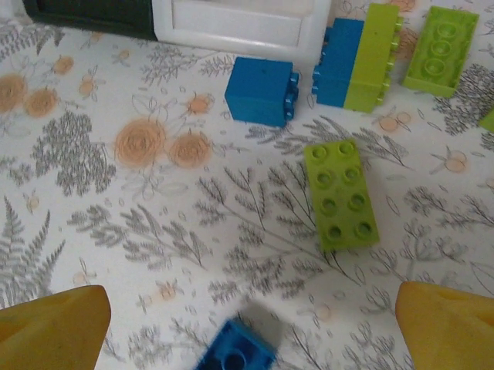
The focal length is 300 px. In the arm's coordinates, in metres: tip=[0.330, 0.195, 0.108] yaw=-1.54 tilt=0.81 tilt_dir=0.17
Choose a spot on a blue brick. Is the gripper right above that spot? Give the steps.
Blue brick: at (235, 350)
Going straight down, the gripper lands at: (275, 298)
Offset right in the picture ≈ -0.021 m
Offset up in the picture ≈ -0.025 m
Picture right, in the arm's axes = (cos(yaw), sin(yaw)) = (cos(-1.54), sin(-1.54)) = (0.031, -1.000)
Picture up, in the arm's axes = (-sin(yaw), cos(yaw)) = (1.000, 0.031)
Move = offset right * picture right + offset up * picture up = -0.021 * (0.031, -1.000) + (-0.025) * (1.000, 0.031) = (-0.026, 0.020) m
Target = tip + move = (0.330, 0.195) + (-0.026, 0.020) = (0.304, 0.215) m
Length of the move = sqrt((-0.026)^2 + 0.020^2) = 0.033 m
Lined up (within 0.02 m)? 0.033 >= 0.02, so no
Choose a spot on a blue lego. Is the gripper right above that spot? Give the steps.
Blue lego: at (261, 94)
Going straight down, the gripper lands at: (275, 298)
Offset right in the picture ≈ 0.001 m
Offset up in the picture ≈ 0.120 m
Picture right, in the arm's axes = (cos(yaw), sin(yaw)) = (cos(-1.54), sin(-1.54)) = (0.031, -1.000)
Picture up, in the arm's axes = (-sin(yaw), cos(yaw)) = (1.000, 0.031)
Move = offset right * picture right + offset up * picture up = 0.001 * (0.031, -1.000) + 0.120 * (1.000, 0.031) = (0.120, 0.003) m
Target = tip + move = (0.330, 0.195) + (0.120, 0.003) = (0.450, 0.198) m
Length of the move = sqrt(0.120^2 + 0.003^2) = 0.120 m
Lined up (within 0.02 m)? 0.120 >= 0.02, so no
